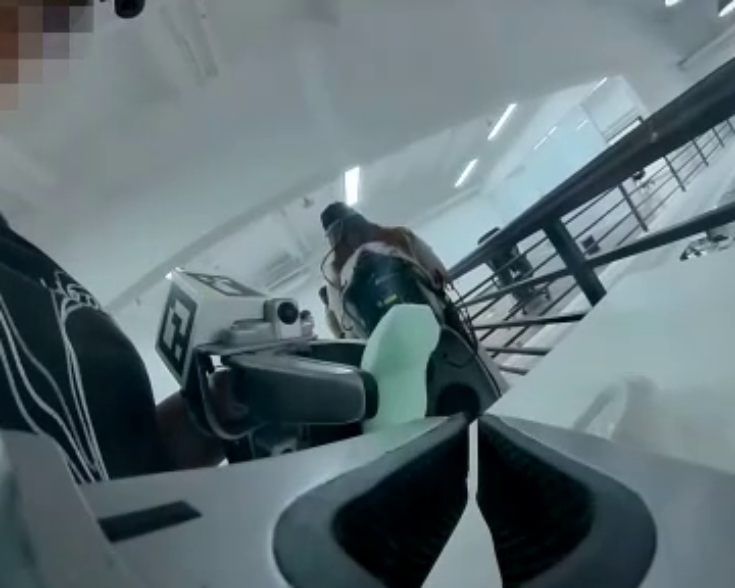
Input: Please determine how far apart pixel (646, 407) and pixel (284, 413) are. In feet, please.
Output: Somewhere around 1.0 feet.
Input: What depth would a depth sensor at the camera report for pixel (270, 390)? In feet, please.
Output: 0.6 feet.
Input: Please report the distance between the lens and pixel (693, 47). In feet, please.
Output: I'd say 7.8 feet.
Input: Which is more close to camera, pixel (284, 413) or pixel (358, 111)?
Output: Pixel (284, 413) is in front.
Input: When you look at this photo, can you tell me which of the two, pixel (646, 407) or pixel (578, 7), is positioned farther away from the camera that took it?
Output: The farther one is pixel (578, 7).
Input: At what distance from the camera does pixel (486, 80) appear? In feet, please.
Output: It's roughly 8.0 feet from the lens.
